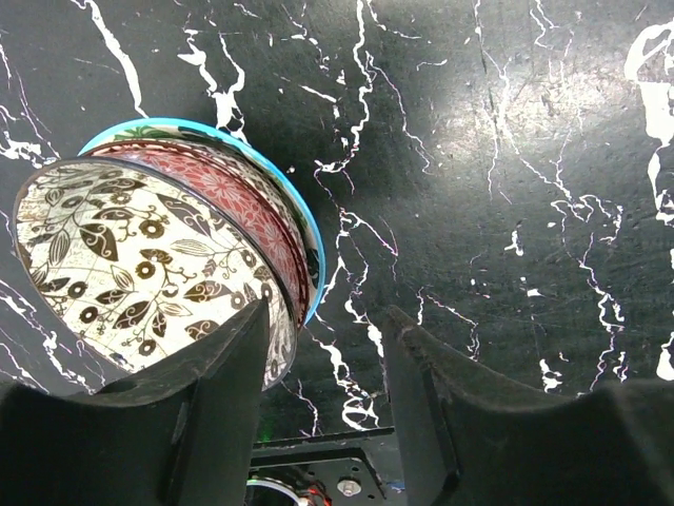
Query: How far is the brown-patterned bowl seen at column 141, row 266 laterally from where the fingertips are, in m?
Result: left: 0.088 m
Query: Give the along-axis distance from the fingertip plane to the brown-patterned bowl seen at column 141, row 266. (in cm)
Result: 4.0 cm
